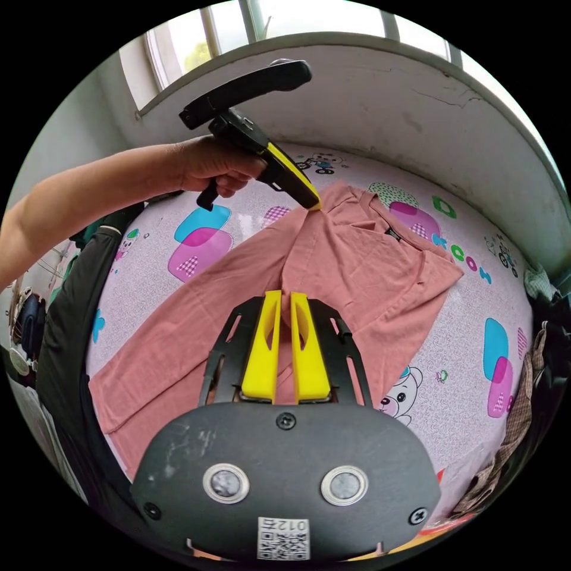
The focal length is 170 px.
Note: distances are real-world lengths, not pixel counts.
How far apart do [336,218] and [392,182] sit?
294 millimetres

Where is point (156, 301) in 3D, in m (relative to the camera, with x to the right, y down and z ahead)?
(-0.263, 0.023, 0.279)

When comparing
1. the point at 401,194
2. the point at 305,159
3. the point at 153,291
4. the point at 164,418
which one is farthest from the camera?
the point at 305,159

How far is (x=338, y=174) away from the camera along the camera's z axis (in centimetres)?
40.0

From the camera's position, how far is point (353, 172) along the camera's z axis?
406 millimetres

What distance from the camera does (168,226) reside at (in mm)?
380

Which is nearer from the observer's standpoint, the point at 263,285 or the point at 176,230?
the point at 263,285

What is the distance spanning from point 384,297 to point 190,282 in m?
0.33

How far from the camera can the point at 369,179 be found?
38.2 cm

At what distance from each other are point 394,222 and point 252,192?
1.159 ft

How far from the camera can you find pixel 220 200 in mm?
393

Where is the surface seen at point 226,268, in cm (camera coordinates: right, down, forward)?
(-10.3, -3.9, 28.1)

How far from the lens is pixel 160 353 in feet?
0.74

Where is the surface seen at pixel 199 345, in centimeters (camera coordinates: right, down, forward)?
(-13.3, 8.5, 22.9)

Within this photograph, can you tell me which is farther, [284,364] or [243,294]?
[243,294]

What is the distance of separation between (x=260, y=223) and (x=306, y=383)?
0.33m

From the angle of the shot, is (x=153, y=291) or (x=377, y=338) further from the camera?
(x=153, y=291)

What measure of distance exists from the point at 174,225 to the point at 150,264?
12.7 cm

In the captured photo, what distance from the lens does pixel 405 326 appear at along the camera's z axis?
0.664 feet

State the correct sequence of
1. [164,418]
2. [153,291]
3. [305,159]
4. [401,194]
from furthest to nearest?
[305,159] > [401,194] > [153,291] > [164,418]

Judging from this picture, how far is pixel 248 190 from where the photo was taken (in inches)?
15.59

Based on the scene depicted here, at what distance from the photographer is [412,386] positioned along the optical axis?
0.571ft

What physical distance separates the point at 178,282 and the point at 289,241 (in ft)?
0.76
